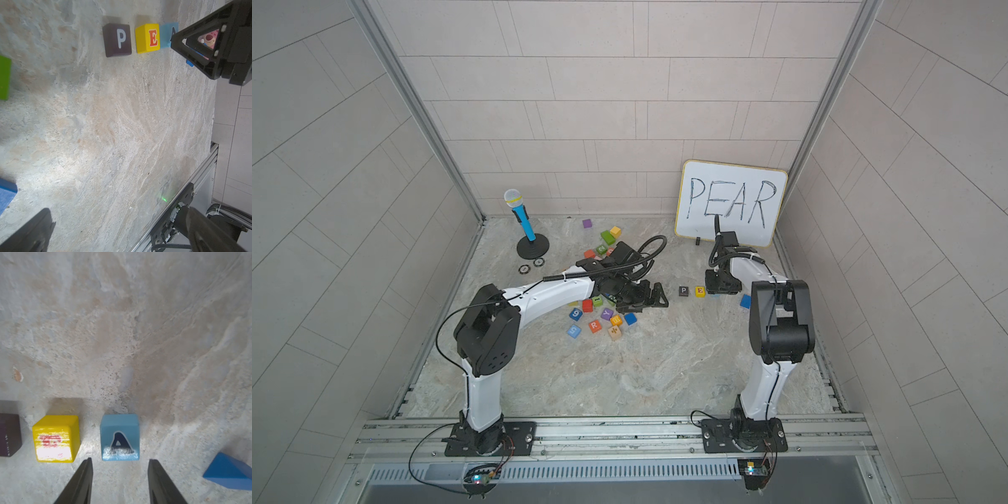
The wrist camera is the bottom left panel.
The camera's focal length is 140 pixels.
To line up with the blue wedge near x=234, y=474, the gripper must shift right.
